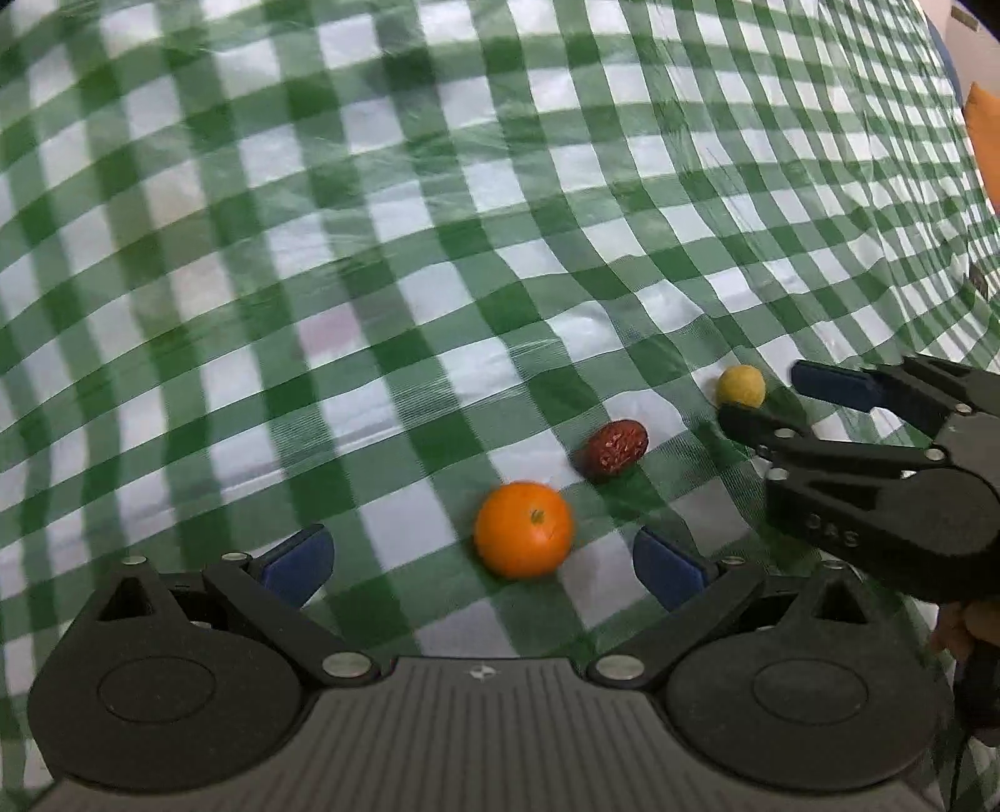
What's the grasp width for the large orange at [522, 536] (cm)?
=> 3.6 centimeters.
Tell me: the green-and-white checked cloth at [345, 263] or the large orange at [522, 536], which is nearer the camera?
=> The large orange.
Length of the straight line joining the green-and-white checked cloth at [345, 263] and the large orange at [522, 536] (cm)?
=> 18.1 centimeters.
